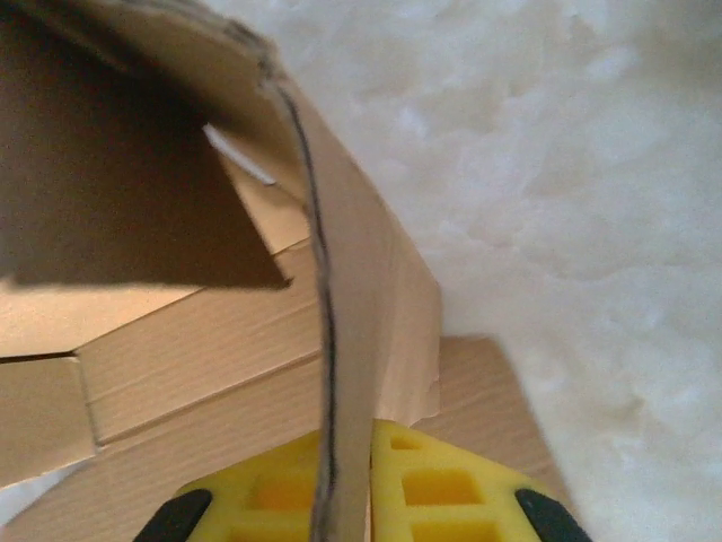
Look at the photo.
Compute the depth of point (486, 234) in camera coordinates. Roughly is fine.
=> The camera is 18 cm from point (486, 234).
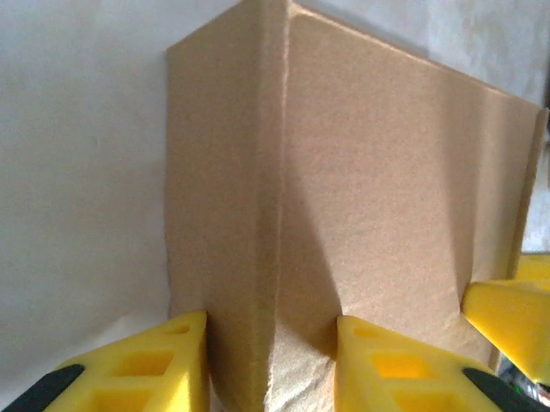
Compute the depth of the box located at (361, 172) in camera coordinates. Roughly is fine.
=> The camera is 9 cm from the box located at (361, 172).
